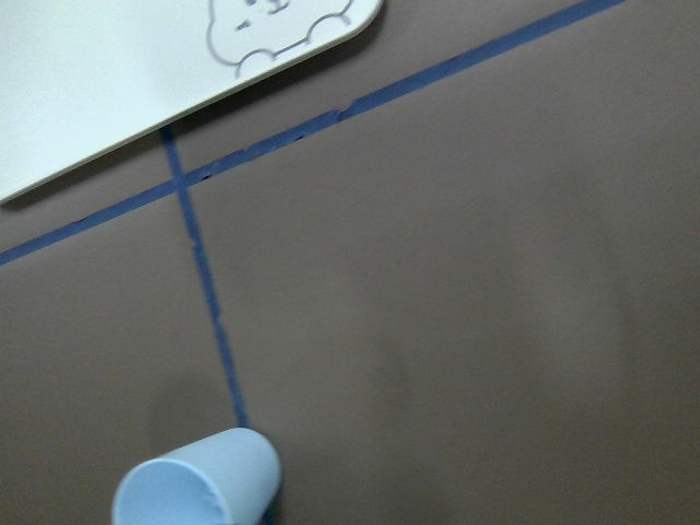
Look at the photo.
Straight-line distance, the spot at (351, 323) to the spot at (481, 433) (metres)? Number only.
0.104
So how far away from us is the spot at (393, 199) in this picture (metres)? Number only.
0.317
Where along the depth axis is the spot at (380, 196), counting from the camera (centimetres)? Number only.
32.0
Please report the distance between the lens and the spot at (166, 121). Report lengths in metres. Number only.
0.363
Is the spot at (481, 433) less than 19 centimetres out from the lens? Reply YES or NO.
NO.
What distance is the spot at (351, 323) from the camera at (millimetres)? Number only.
330
